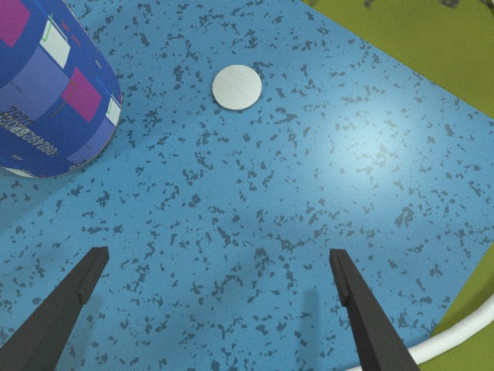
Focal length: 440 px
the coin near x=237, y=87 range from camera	19.8cm.
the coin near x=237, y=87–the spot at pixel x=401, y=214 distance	8.9cm.
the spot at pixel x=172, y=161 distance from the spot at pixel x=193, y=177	1.2cm.
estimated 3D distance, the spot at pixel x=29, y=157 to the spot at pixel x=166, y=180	5.4cm.
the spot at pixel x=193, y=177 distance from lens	19.0cm.
